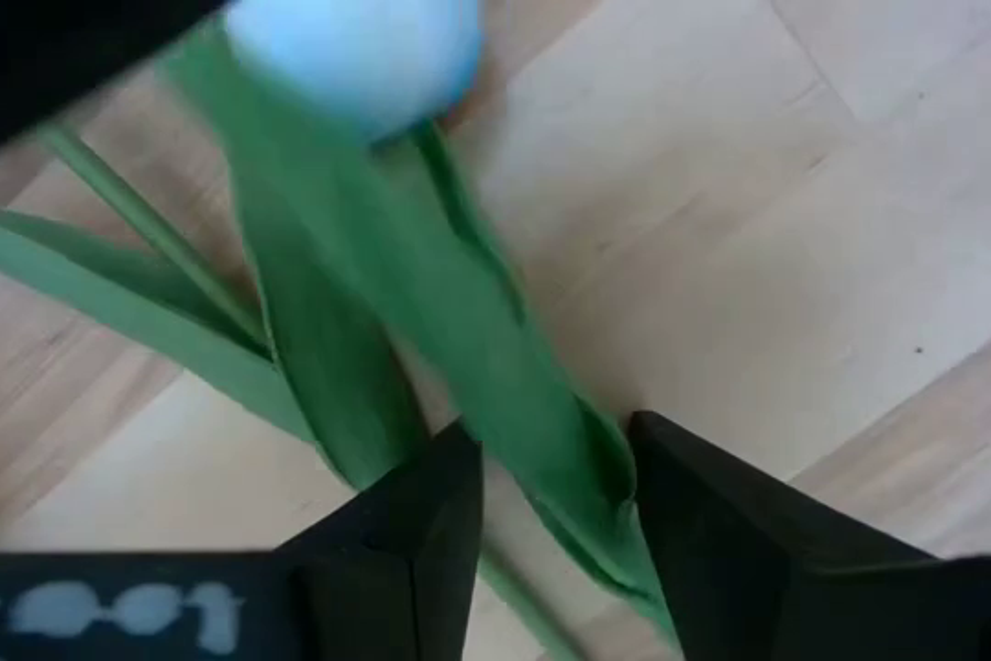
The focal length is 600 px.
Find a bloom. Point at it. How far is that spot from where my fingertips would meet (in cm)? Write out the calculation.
Where the fingertips would meet: pixel (566, 441), depth ≈ 11.0 cm
Bloom: pixel (360, 54), depth ≈ 7.2 cm
Ahead = object depth - fingertip depth = 7.2 - 11.0 = -3.8 cm
Right of the fingertips ≈ -2.8 cm
Down from the fingertips ≈ -5.4 cm
Distance = √(ahead² + right² + down²) = √((-3.8)² + (-2.8)² + (-5.4)²) = 7.2 cm
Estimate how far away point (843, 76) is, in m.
0.09
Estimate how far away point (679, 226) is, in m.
0.09
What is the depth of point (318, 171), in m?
0.09
